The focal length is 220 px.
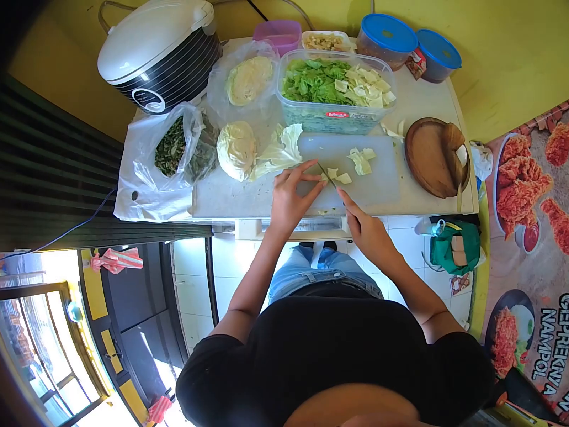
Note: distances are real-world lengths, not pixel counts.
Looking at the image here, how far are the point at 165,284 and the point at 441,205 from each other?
1484 millimetres

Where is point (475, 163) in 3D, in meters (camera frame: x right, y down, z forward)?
(1.255, -0.337, 1.008)

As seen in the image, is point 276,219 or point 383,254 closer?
point 383,254

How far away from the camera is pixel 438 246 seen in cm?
115.0

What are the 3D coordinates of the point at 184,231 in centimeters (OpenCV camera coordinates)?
(-50.6, 8.8, 101.8)

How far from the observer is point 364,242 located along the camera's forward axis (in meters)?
0.35

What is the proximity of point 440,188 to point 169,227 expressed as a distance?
1007mm

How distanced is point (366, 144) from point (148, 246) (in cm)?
148.8

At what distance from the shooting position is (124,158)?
452 millimetres

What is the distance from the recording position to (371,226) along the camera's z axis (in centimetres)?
34.8

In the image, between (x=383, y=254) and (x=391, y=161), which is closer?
(x=383, y=254)

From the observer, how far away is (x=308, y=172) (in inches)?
15.95

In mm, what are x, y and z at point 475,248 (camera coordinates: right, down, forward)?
(1184, 233, 964)

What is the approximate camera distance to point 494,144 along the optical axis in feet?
3.05

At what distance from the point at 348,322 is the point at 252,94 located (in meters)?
0.46

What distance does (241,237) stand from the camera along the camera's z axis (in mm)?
451

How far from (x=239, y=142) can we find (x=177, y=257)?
1.28m

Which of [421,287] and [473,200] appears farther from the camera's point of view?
[473,200]

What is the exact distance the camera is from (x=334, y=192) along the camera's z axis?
16.71 inches

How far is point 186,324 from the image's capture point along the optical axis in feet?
4.33

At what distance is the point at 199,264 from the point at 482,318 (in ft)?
6.96
